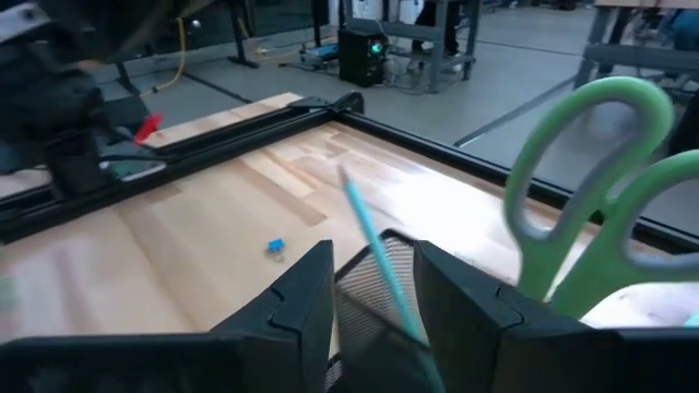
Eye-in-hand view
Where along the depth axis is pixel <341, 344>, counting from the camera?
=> Roughly 19.0 cm from the viewpoint.
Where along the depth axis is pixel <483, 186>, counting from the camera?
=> Roughly 42.6 cm from the viewpoint.
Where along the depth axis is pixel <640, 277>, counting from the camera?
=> Roughly 12.7 cm from the viewpoint.
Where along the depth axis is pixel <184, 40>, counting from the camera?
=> Roughly 408.8 cm from the viewpoint.
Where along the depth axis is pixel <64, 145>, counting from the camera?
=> Roughly 36.8 cm from the viewpoint.
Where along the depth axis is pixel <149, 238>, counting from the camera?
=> Roughly 36.3 cm from the viewpoint.
